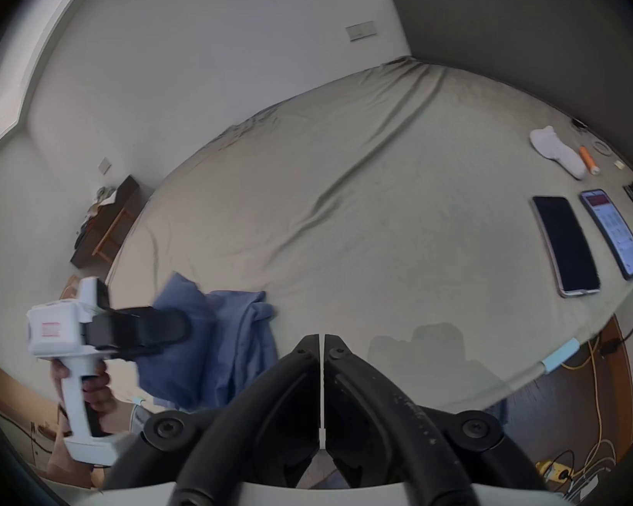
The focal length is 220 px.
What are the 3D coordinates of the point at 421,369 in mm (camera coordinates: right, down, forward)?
(103, 118, 183)

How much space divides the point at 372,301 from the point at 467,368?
0.432 ft

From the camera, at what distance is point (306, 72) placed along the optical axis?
3.333 ft

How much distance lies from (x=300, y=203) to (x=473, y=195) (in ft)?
0.995

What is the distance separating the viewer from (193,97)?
103.8cm

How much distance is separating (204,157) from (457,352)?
1365 millimetres

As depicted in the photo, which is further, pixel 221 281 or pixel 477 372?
pixel 221 281

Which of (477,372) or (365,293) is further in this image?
(365,293)

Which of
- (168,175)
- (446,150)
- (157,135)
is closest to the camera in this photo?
(446,150)

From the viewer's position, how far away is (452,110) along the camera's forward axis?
40.4 centimetres

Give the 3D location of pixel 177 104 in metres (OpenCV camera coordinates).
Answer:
(-0.947, -0.972, 1.047)

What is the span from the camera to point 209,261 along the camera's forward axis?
433 mm

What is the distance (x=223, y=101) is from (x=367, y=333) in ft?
4.982

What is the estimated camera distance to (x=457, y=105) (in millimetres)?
413

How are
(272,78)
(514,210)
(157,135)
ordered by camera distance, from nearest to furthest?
(514,210)
(272,78)
(157,135)

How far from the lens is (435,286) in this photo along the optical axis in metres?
0.223

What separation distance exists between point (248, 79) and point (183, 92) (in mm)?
455

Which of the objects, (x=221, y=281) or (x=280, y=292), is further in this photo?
(x=221, y=281)

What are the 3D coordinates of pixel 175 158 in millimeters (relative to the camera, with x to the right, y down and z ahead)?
(-1089, -702, 1355)

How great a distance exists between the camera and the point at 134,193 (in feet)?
4.709

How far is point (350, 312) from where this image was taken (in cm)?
25.2

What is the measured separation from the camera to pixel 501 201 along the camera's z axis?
0.233 m

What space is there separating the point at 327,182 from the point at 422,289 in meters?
0.280
